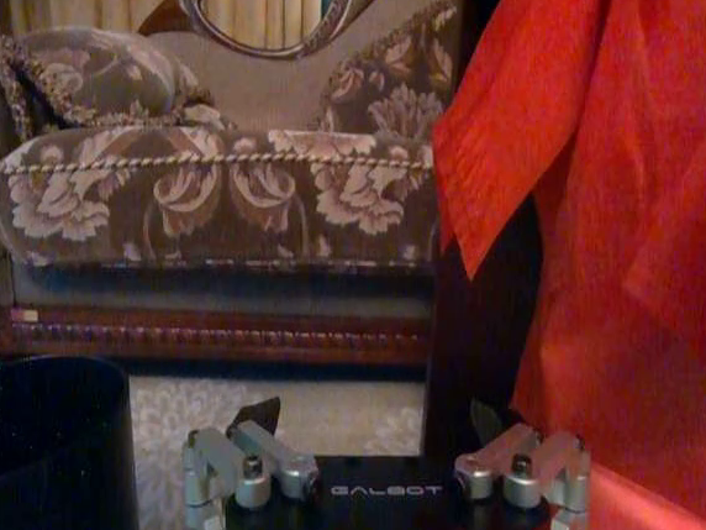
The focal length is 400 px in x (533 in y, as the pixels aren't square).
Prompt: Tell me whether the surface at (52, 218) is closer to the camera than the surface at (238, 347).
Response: yes

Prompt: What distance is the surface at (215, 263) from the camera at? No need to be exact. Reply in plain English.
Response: Maybe 83 cm.

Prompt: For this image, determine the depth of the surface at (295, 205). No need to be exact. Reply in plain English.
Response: 83 cm.

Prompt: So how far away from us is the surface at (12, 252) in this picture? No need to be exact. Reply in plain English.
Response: 80 cm, roughly.

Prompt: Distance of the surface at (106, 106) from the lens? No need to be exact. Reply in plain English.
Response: 91 cm from the camera.

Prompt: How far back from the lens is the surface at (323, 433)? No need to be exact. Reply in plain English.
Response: Its depth is about 88 cm.

